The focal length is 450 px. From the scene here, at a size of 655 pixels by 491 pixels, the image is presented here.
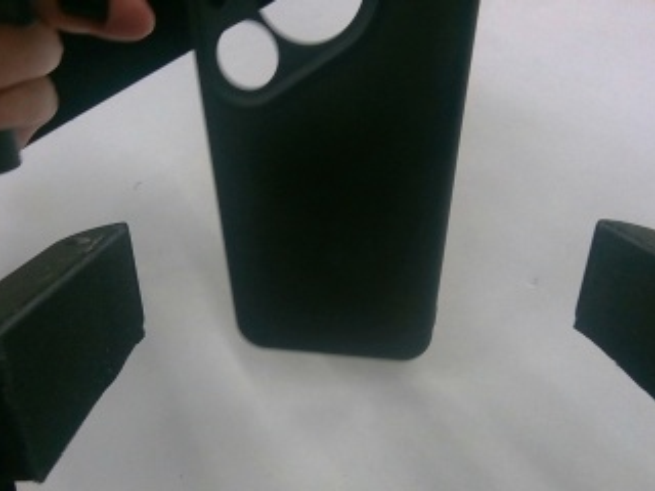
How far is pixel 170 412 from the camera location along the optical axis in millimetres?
214

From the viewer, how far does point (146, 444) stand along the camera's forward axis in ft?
0.678

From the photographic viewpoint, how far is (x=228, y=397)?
0.212 metres

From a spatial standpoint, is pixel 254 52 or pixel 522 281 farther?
pixel 254 52

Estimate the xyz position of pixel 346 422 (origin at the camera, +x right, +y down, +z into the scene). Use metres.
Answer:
(0.008, 0.077, 0.192)

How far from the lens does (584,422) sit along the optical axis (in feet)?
0.560

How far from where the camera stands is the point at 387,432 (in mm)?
186

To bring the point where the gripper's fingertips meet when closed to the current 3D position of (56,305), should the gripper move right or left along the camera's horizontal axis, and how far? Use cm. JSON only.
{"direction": "left", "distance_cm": 4.9}

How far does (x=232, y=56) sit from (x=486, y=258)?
316 mm

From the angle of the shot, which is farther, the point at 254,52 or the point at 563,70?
the point at 254,52

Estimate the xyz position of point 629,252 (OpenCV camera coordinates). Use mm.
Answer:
(53, 1, 78)

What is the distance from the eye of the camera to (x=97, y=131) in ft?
1.290

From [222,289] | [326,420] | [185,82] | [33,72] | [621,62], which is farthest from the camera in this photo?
[185,82]

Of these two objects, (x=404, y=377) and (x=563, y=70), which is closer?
(x=404, y=377)

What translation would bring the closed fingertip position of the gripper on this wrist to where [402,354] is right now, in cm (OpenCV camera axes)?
(2.5, 4.3, 8.8)

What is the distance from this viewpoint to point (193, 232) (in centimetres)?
28.7

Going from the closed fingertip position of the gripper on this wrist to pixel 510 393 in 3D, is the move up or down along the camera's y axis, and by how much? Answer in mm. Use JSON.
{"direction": "down", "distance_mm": 55}

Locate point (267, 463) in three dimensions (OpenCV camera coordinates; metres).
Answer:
(-0.026, 0.093, 0.190)

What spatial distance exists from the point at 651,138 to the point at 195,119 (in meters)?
0.318

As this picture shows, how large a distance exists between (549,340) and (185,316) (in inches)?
7.24

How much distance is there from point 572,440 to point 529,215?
0.112 m

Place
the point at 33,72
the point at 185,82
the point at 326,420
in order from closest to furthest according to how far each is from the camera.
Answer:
the point at 33,72 → the point at 326,420 → the point at 185,82

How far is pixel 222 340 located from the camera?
0.762ft

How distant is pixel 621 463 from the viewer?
0.524ft

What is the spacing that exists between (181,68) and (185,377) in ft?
1.049

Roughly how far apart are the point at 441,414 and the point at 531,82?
0.231 meters

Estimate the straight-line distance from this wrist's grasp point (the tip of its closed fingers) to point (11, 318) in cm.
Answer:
7.4
